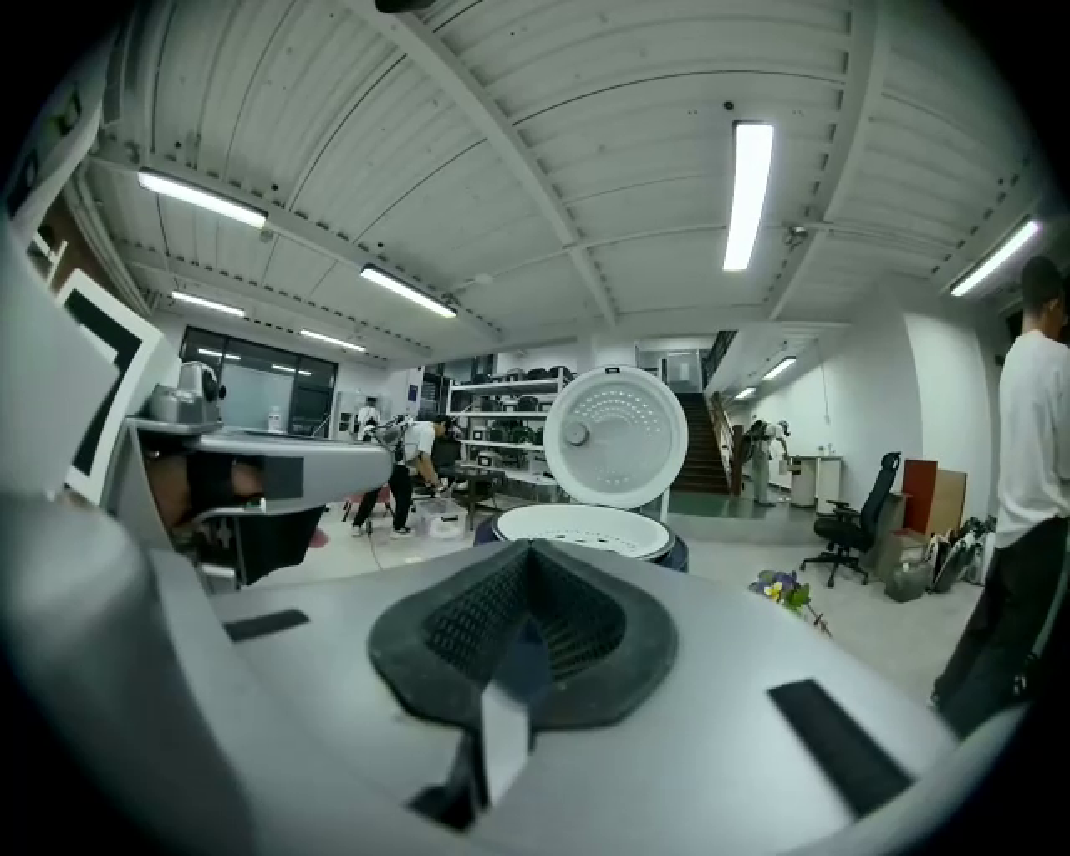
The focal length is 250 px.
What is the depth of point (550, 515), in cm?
37.2
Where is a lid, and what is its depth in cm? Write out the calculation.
Position in the image: (614, 442)
Endpoints: (545, 426), (686, 446)
Apparent size = √((686 − 545)² + (446 − 426)²) = 142 px
True size ≈ 26.2 cm
Distance from the camera = focal length × true size / apparent size = 250 × 26.2 / 142 = 46.1 cm
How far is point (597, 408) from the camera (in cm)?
47.4
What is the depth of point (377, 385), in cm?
507.5
